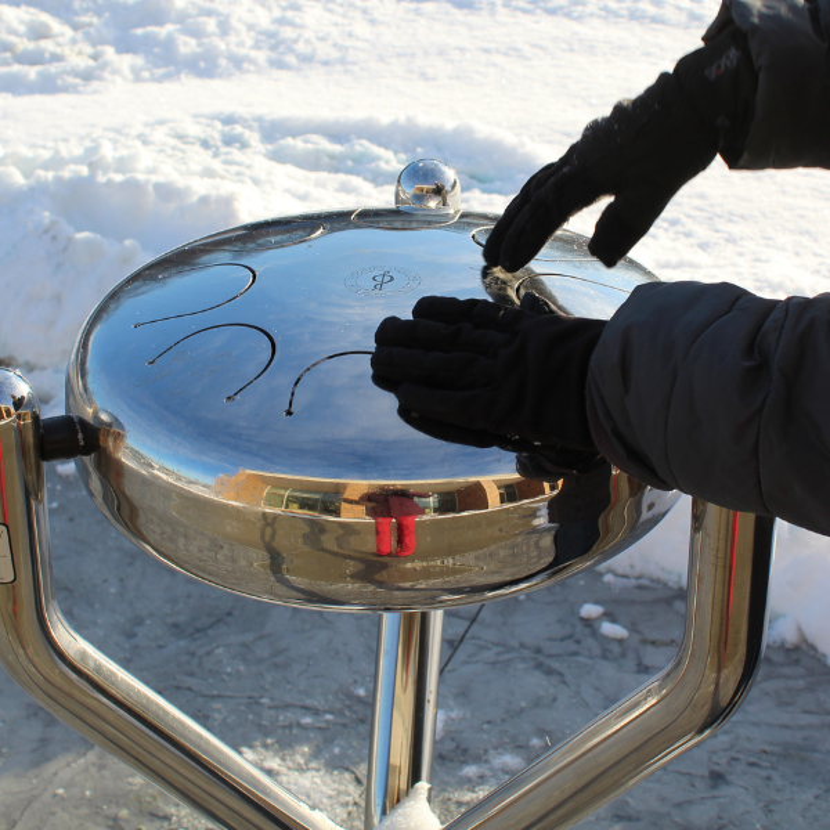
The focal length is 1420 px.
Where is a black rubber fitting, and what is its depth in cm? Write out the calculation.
Location: (67, 437)
Opposite edges: (40, 439), (97, 436)
Span in pixels = sqrt((97 - 40)^2 + (439 - 436)^2) = 57 px
Physical span: about 4.6 cm
Depth = focal length * physical span / span in pixels = 1420 * 4.6 / 57 = 114.6 cm
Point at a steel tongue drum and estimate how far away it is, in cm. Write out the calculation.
Location: (316, 426)
Opposite edges: (71, 360), (672, 497)
Span in pixels = sqrt((672 - 71)^2 + (497 - 360)^2) = 616 px
Physical span: about 47.6 cm
Depth = focal length * physical span / span in pixels = 1420 * 47.6 / 616 = 109.7 cm
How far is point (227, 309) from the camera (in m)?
1.15
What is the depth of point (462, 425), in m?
1.03
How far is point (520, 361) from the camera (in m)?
1.03
